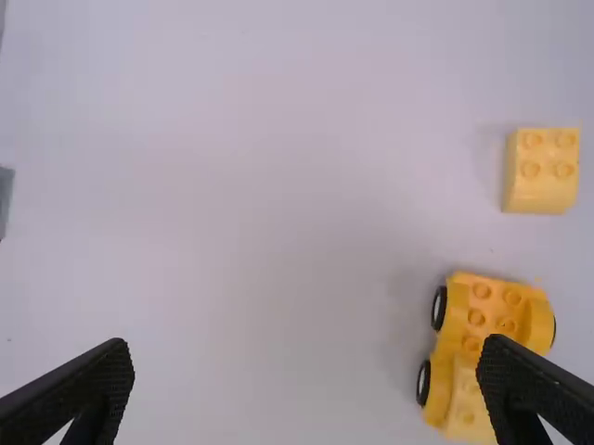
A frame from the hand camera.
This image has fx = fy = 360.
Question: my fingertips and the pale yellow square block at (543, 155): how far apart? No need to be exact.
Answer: Approx. 18 cm

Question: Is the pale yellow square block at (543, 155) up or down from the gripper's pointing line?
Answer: Up

